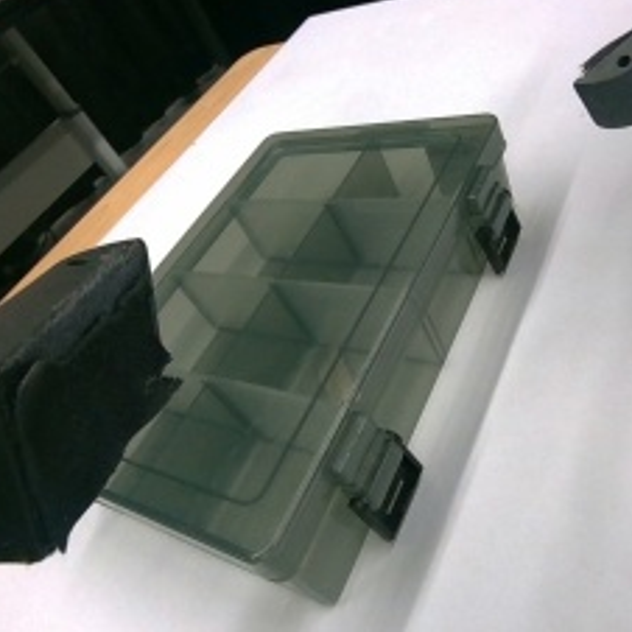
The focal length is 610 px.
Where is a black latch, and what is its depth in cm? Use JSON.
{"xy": [376, 471], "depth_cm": 18.3}
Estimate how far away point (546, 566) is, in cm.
17.4
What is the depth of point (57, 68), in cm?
178.1
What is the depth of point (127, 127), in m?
2.112
